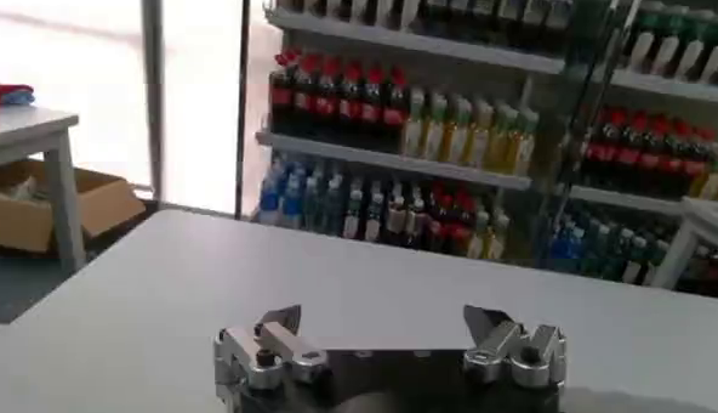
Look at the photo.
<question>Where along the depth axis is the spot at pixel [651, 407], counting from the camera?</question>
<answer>0.36 m</answer>
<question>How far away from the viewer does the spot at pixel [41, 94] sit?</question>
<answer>1.96 m</answer>
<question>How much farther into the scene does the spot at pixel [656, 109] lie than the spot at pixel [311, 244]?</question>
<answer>0.99 m</answer>
